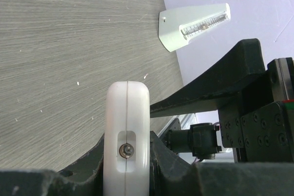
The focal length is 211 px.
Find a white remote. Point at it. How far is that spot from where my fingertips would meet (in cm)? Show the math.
Where the fingertips would meet: at (131, 132), depth ≈ 14.9 cm
White remote: at (125, 106), depth ≈ 8.2 cm
Ahead = object depth - fingertip depth = 8.2 - 14.9 = -6.7 cm
Right of the fingertips ≈ -0.1 cm
Down from the fingertips ≈ -1.8 cm
Distance = sqrt(ahead^2 + right^2 + down^2) = sqrt((-6.7)^2 + (-0.1)^2 + (-1.8)^2) = 6.9 cm
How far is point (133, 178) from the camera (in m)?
0.08
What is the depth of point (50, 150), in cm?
27.5
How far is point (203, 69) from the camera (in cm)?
77.8
